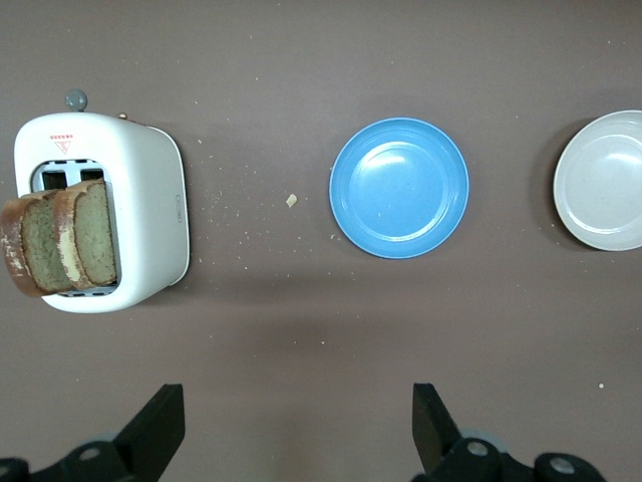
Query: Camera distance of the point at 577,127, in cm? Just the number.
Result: 55.9
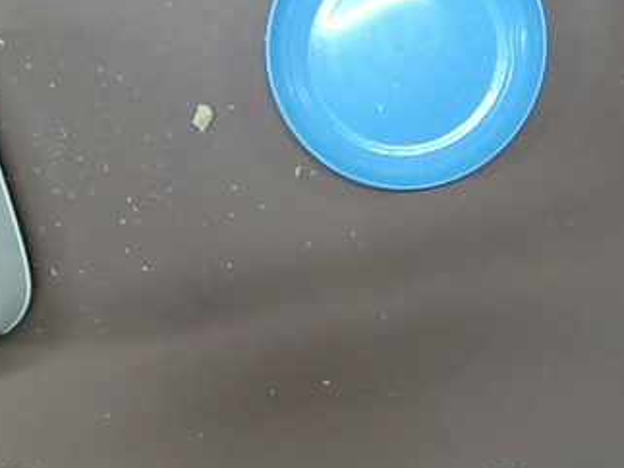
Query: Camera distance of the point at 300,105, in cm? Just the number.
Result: 53.6
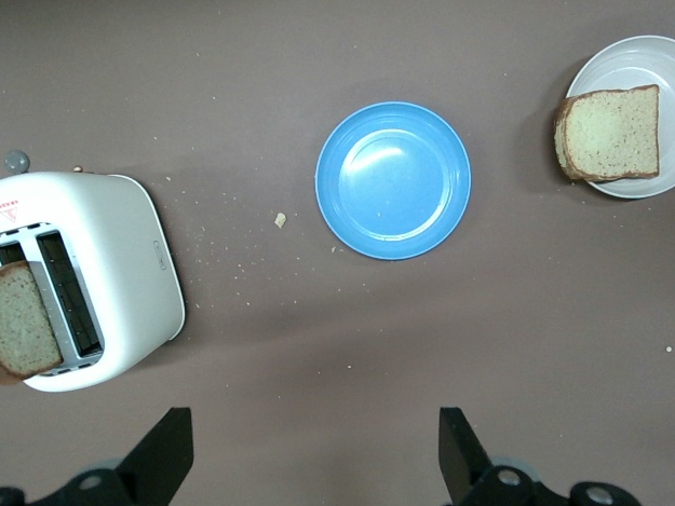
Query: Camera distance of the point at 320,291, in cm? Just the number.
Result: 57.4
